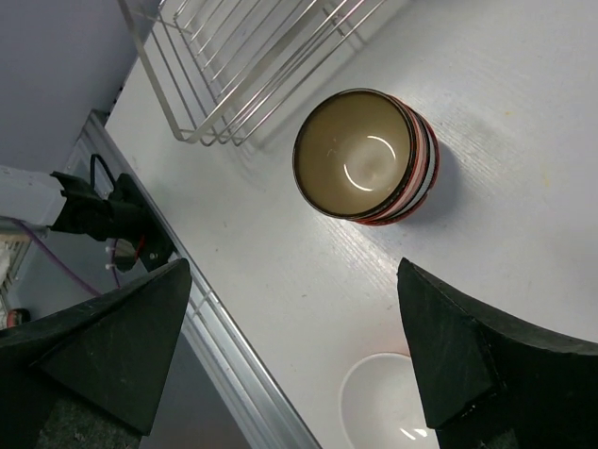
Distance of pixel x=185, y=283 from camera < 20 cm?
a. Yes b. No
a.
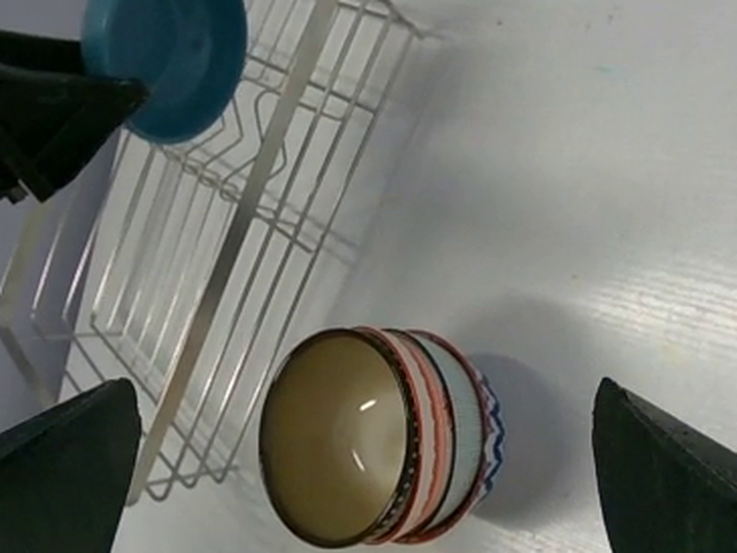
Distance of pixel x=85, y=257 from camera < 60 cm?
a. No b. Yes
a.
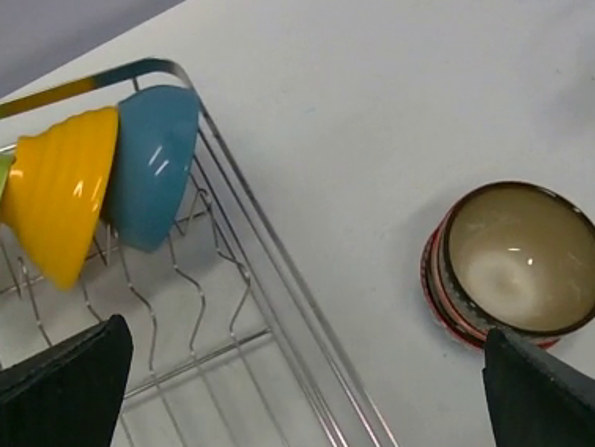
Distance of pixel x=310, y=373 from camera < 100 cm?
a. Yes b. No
a.
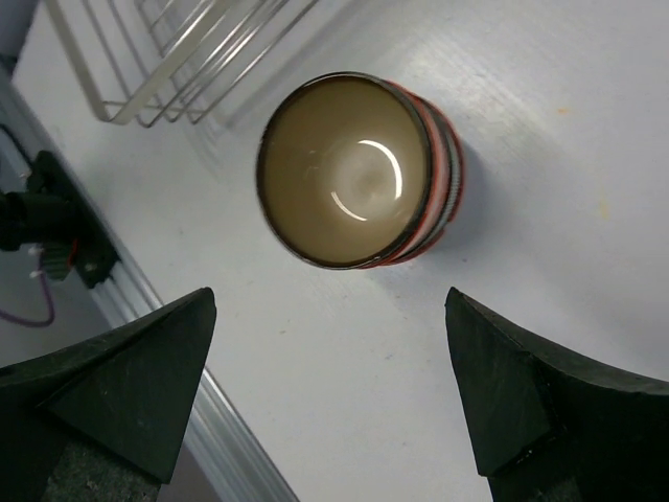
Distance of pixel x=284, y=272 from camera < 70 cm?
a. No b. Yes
b.
